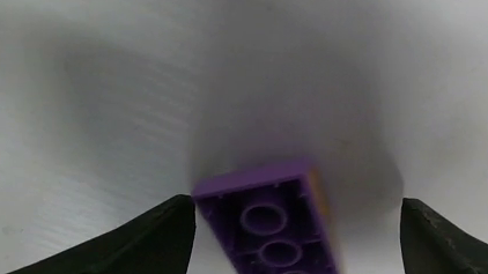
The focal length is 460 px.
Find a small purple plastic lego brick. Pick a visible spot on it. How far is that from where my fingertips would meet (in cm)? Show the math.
Where the fingertips would meet: at (295, 206), depth ≈ 14.9 cm
Small purple plastic lego brick: at (265, 213), depth ≈ 13.9 cm
Ahead = object depth - fingertip depth = 13.9 - 14.9 = -1.0 cm
Right of the fingertips ≈ -0.9 cm
Down from the fingertips ≈ 0.1 cm
Total distance = sqrt(ahead^2 + right^2 + down^2) = sqrt((-1.0)^2 + (-0.9)^2 + 0.1^2) = 1.3 cm
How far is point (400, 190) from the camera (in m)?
0.155
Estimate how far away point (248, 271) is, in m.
0.149
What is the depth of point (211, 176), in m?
0.149
